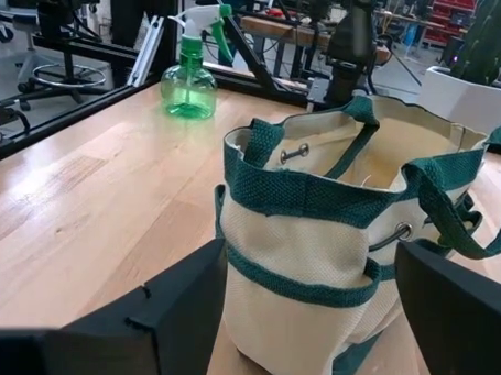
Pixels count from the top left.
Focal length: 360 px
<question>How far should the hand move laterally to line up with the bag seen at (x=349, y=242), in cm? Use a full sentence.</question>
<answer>To be in line with the bag seen at (x=349, y=242), the fingertips should slide 1.9 centimeters right.</answer>
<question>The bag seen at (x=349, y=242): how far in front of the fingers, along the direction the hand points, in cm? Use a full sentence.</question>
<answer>Ignoring sideways offset, the bag seen at (x=349, y=242) is ahead of the fingertips along the gripper's axis by 4.1 centimeters.</answer>
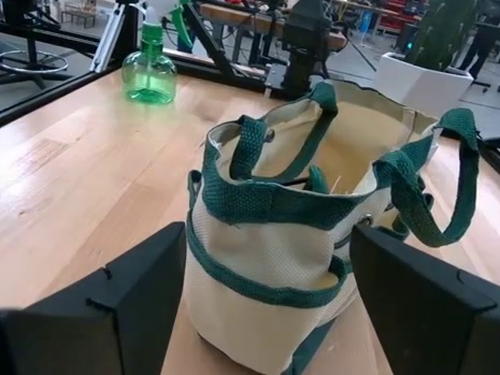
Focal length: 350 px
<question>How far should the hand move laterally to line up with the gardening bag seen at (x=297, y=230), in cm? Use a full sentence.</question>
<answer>To be in line with the gardening bag seen at (x=297, y=230), the fingertips should slide 1.1 centimeters right.</answer>
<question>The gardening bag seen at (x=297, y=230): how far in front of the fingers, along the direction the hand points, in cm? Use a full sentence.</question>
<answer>Ignoring sideways offset, the gardening bag seen at (x=297, y=230) is ahead of the fingertips along the gripper's axis by 1.7 centimeters.</answer>
